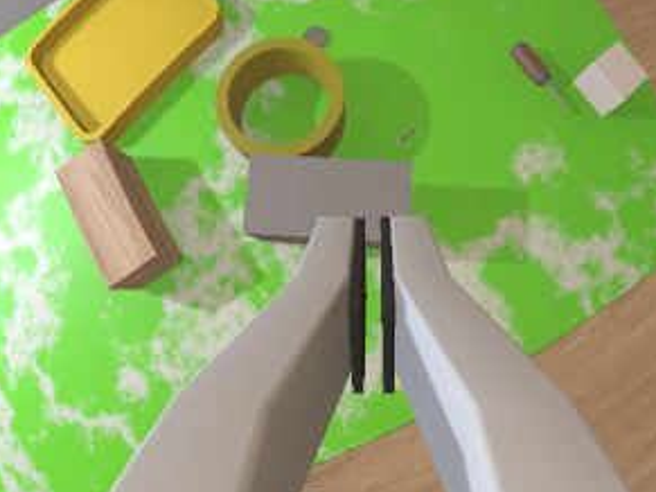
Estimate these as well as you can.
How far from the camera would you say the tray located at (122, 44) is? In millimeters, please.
383 millimeters
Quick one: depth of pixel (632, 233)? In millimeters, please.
346 millimeters
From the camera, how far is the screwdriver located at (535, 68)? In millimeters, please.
345 millimeters
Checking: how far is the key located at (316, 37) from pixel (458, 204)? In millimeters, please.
183 millimeters
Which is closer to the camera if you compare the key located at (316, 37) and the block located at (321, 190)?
The block
